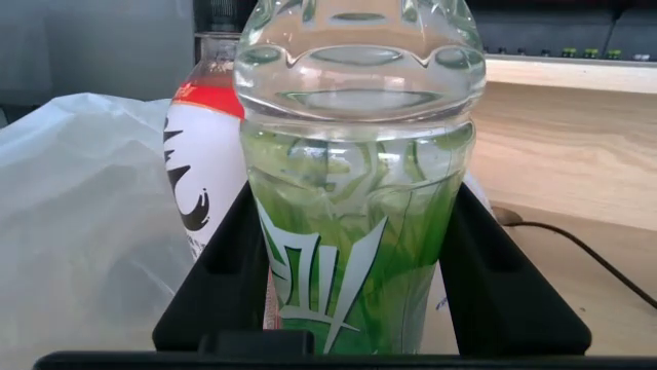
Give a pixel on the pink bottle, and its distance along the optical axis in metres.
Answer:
(200, 185), 0.122 metres

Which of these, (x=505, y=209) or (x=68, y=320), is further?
(x=505, y=209)

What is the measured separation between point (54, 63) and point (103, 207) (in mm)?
282

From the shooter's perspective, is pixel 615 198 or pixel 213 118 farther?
pixel 615 198

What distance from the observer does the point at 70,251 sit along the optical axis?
0.186 meters

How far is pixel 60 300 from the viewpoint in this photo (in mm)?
181

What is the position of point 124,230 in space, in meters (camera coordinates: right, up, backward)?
(-0.126, -0.031, -0.211)

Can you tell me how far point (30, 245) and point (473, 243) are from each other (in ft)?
0.641

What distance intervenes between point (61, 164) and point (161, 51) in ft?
0.824

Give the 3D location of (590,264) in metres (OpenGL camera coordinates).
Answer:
(0.251, -0.079, -0.311)

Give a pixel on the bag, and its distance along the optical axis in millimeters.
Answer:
(83, 206), 185 millimeters

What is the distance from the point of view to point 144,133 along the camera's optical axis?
166 mm

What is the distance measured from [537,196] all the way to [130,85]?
19.10 inches

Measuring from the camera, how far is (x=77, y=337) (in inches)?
7.34

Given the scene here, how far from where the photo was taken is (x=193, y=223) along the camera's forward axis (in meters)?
0.131

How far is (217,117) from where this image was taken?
0.116m

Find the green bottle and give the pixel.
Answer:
[353,226]

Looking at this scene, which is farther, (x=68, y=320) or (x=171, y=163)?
(x=68, y=320)

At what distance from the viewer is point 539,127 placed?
1.214 feet

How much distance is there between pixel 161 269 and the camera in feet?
0.740
